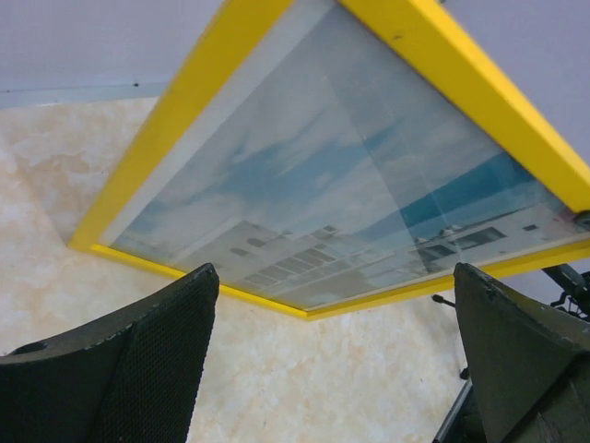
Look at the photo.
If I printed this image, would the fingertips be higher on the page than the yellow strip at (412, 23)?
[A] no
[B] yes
[A]
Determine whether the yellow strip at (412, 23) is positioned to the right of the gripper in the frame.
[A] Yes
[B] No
[A]
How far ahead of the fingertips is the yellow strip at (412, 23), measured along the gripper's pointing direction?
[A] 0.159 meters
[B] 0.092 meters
[B]
